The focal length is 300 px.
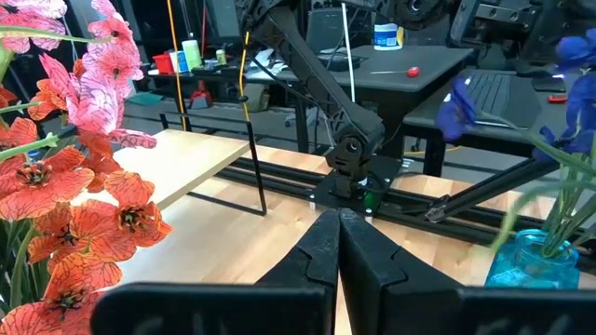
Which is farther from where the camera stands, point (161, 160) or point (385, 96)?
point (385, 96)

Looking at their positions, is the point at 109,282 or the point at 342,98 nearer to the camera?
the point at 109,282

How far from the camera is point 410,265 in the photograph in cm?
6.4

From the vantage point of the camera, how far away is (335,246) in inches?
2.93

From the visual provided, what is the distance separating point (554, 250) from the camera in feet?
0.855

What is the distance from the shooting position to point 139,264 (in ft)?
1.521

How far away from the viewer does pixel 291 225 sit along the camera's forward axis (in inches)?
20.51

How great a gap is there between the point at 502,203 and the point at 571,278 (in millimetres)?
274

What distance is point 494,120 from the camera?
634mm

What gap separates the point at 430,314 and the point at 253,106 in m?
3.667

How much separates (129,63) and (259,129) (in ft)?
9.759

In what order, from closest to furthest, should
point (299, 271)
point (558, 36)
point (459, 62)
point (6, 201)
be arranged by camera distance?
point (299, 271) < point (6, 201) < point (558, 36) < point (459, 62)

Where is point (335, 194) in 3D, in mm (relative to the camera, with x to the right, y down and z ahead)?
(63, 43, 546)

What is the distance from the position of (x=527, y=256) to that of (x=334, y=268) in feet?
0.962

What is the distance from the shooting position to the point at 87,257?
11.0cm

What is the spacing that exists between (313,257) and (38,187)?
0.124m

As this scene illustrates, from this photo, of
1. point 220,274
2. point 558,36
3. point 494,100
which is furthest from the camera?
point 494,100

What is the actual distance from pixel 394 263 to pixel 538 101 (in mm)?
910

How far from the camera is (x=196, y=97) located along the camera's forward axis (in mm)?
4030

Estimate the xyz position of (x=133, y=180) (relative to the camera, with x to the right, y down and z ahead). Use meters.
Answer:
(-0.065, 0.004, 0.116)

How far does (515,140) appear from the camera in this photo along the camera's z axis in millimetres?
619

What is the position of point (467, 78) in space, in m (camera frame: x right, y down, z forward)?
(0.528, -0.292, 0.950)

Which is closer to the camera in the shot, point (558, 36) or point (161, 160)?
point (558, 36)
